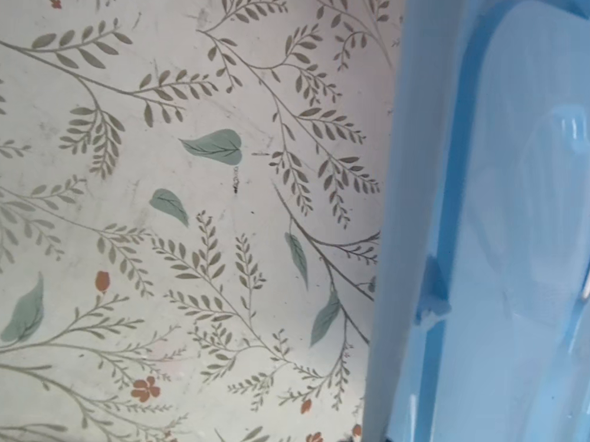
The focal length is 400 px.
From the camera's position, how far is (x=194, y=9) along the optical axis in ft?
0.716

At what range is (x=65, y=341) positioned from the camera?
22.1cm

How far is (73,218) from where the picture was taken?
21.4 cm

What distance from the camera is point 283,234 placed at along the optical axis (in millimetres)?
254

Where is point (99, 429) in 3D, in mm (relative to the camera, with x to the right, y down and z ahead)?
(-102, 106, 234)

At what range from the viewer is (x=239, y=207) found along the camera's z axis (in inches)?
9.50

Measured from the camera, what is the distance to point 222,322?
0.248 meters

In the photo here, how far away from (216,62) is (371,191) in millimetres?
121

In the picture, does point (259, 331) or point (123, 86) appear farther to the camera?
point (259, 331)

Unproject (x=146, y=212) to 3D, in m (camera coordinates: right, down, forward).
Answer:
(-0.074, -0.004, 0.225)

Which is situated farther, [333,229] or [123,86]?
[333,229]

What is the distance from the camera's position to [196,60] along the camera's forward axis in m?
0.222

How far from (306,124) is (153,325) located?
0.139 metres

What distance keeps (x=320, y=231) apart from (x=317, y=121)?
66 mm

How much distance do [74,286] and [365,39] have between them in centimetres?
21.0

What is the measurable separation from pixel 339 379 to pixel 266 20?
0.225m

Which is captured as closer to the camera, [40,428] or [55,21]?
[55,21]

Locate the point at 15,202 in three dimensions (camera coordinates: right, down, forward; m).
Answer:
(-0.122, -0.007, 0.205)

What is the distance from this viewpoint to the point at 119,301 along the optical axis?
0.227m

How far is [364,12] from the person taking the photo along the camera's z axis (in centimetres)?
25.2

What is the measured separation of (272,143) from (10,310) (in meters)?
0.147
